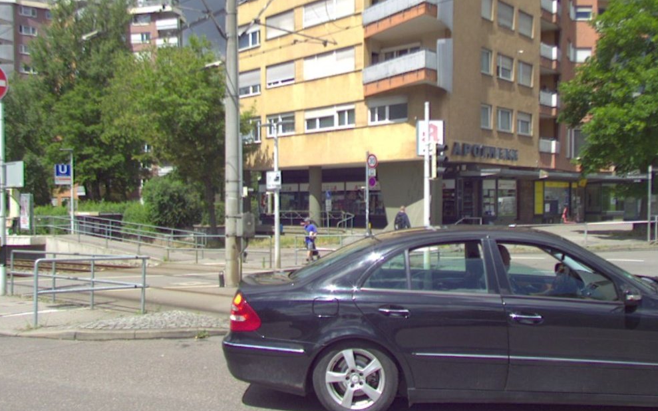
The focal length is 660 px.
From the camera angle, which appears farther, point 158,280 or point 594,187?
point 594,187

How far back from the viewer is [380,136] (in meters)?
32.1

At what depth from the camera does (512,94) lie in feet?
122

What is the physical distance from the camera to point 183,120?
32763 mm

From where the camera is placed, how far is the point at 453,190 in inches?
1553

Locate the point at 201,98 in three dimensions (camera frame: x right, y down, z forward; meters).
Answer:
(-6.50, -5.28, 33.59)

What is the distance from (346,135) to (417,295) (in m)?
28.2

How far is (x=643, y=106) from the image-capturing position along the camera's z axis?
2521 centimetres

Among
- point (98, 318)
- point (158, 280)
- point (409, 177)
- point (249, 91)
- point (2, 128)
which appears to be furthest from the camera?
point (2, 128)

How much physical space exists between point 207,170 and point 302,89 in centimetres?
684

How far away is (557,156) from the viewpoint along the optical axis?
137 ft

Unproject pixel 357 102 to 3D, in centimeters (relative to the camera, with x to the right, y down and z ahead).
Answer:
(142, -499, 3321)

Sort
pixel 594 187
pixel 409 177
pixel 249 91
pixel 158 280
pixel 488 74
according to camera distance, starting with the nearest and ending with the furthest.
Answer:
1. pixel 158 280
2. pixel 409 177
3. pixel 488 74
4. pixel 249 91
5. pixel 594 187

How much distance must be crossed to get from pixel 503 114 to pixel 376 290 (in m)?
34.3

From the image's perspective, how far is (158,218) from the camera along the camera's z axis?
142ft

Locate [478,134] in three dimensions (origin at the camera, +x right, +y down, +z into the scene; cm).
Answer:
(759, -353, 3411)

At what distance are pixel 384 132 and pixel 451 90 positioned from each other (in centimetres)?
364

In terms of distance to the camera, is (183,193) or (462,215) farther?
(183,193)

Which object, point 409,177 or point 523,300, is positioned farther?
point 409,177

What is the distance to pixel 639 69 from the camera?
26.2 m

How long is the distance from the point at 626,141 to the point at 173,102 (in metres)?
20.8

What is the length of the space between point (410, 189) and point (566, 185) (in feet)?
49.3

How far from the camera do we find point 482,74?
34.5 meters
